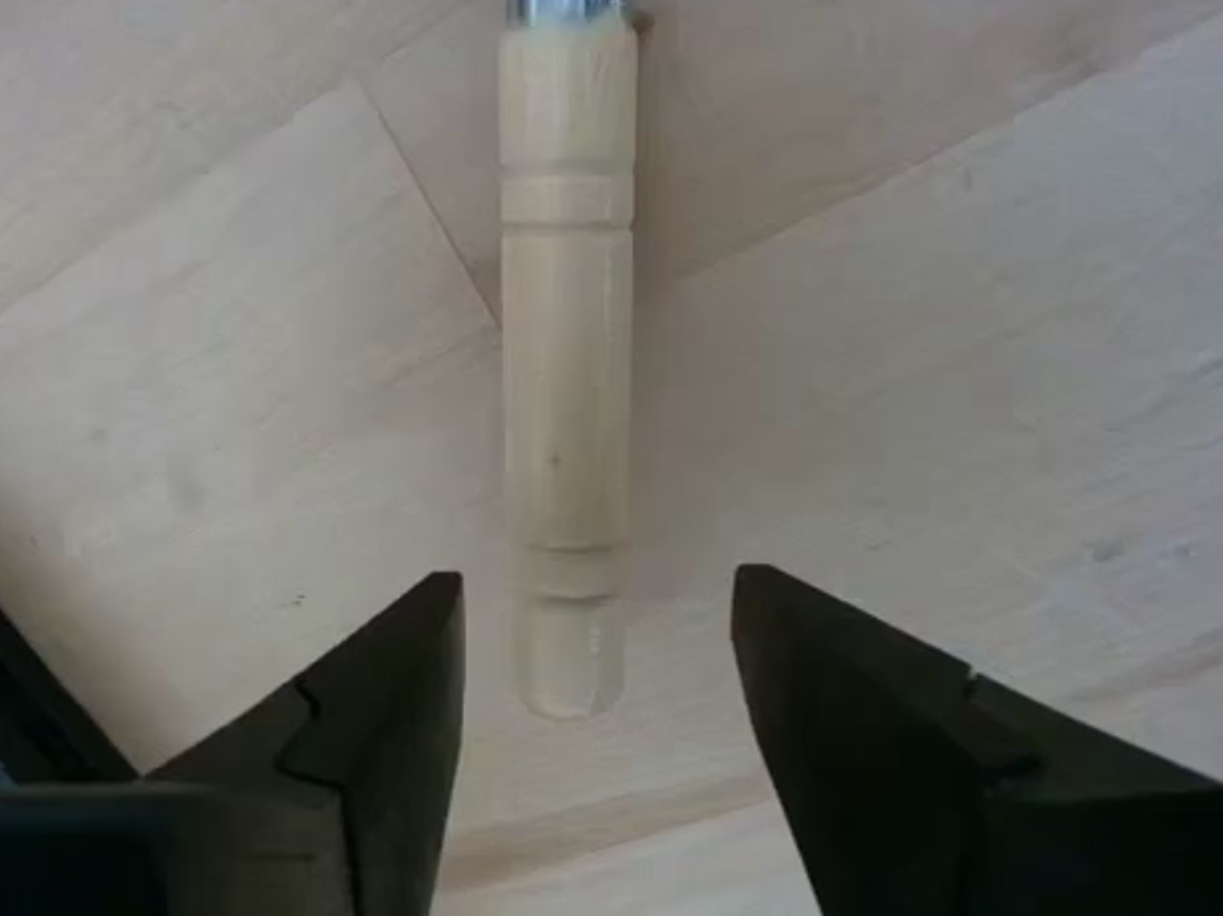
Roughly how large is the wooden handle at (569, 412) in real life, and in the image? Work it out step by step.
Actual size: about 9.1 cm
Edge pixels: (569, 27), (569, 716)
Size in the image = 716 - 27 = 689 px
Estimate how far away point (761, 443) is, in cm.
12.6
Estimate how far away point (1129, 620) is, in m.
0.130
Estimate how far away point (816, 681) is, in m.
0.082
